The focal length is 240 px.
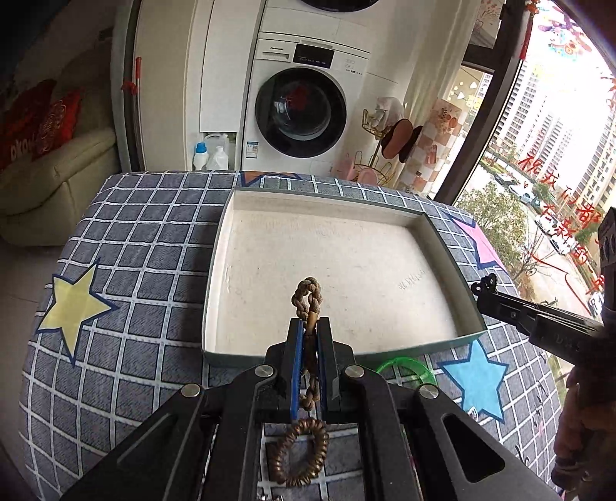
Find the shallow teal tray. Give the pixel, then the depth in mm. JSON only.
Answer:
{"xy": [210, 293], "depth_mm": 186}

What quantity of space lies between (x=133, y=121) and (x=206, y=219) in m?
0.914

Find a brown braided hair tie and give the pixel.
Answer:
(307, 299)

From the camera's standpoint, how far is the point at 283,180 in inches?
14.41

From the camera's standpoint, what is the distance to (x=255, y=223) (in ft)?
0.945

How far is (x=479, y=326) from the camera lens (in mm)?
218

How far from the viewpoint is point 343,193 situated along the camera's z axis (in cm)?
37.7

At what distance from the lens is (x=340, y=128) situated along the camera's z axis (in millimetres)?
994

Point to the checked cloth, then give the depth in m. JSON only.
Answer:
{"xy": [127, 247], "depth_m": 0.225}

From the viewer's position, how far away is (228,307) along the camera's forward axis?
20.9 cm

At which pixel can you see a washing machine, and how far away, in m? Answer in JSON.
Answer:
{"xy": [304, 104], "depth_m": 0.979}

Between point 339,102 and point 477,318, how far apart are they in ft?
3.468

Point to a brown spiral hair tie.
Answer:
(300, 451)

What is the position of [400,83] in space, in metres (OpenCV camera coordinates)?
(0.551, -1.105, 1.070)

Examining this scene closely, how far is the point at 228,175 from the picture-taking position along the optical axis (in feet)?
1.143

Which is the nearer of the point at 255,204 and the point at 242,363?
the point at 242,363

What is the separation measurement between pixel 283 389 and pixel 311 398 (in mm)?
49

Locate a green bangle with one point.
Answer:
(405, 362)

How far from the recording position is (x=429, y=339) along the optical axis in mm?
227

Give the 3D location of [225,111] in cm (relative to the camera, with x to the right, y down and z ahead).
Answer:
(-46.7, -83.0, 104.7)

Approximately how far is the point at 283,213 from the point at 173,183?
0.189 m

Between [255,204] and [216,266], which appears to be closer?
[216,266]

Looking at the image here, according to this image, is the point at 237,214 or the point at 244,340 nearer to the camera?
the point at 244,340
